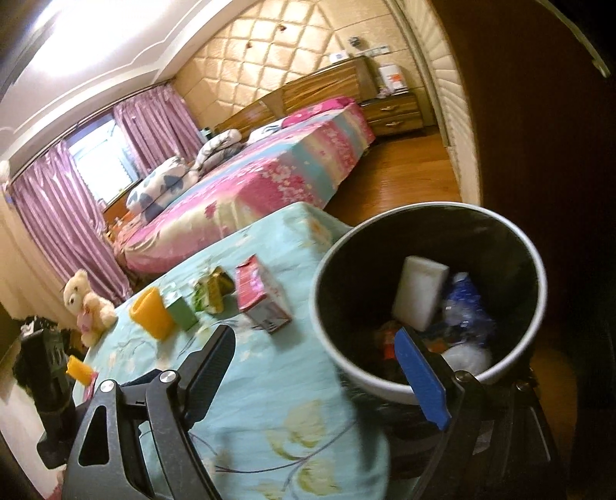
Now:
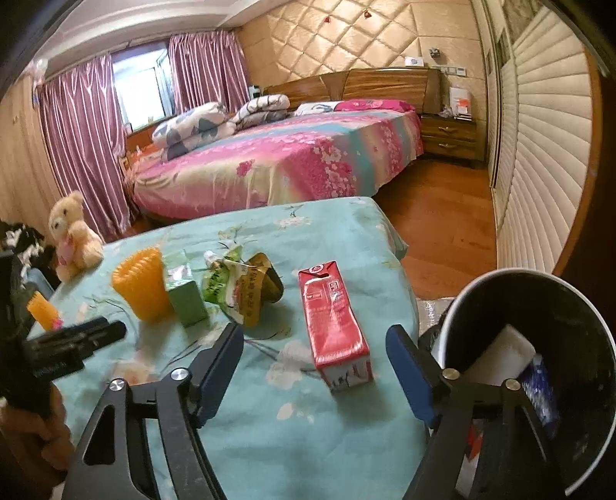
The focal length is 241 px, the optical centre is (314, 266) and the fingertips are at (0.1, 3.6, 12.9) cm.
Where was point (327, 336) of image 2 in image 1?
[247, 295]
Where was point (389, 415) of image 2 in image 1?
[303, 338]
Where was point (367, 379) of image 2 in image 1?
[286, 318]
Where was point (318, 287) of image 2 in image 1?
[245, 271]
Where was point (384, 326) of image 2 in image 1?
[300, 286]
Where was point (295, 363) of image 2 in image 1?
[248, 324]
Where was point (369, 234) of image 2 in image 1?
[292, 230]
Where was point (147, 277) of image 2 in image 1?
[152, 306]
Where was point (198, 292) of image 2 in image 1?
[188, 306]
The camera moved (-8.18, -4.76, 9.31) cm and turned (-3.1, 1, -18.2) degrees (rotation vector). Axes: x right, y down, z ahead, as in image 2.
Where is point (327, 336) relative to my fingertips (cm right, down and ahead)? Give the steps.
In image 1: (247, 295)
Lens distortion: small
With the camera's turn undone = (247, 295) rotated by (3.1, -1, 18.2) degrees = (239, 259)
Parallax in x = 239 - 327 = -88 px
Pixels from centre = 239 - 314 = -75 px
Depth = (focal length * move right - pixels from centre * move ahead) / parallax = (241 * (-8.18) - (-75) * 9.31) / (-88) = (-1971.38 - (-698.25)) / (-88) = -1273.13 / (-88) = 14.5 cm
Right of the camera = (x - centre x) * depth / focal length = (327 - 314) * 14.5 / 241 = 0.8 cm
Down from the camera = (y - centre y) * depth / focal length = (336 - 266) * 14.5 / 241 = 4.2 cm
Offset = (right, down, depth) - fingertips = (0.8, 4.2, 14.5) - (0.1, 3.6, 12.9) = (0.7, 0.6, 1.6) cm
Would closing now pinch that exact spot? maybe
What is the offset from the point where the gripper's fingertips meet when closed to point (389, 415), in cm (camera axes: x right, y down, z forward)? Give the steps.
In image 1: (303, 338)
Lens distortion: too large to triangulate
Estimated depth ~ 12.9 cm
Right of the camera ~ 4.9 cm
Down from the camera ~ 9.7 cm
Offset = (right, down, depth) - fingertips = (4.9, 9.7, 12.9) - (0.1, 3.6, 12.9) = (4.8, 6.1, 0.0) cm
Would closing now pinch that exact spot? no
